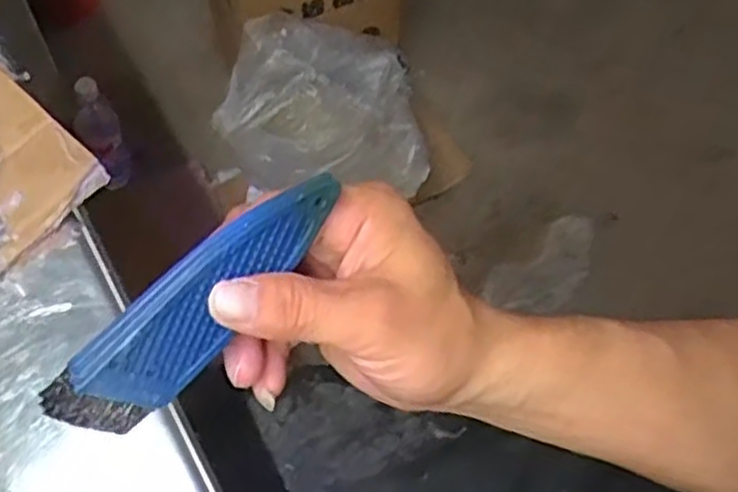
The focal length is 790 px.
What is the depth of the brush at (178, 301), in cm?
29.4
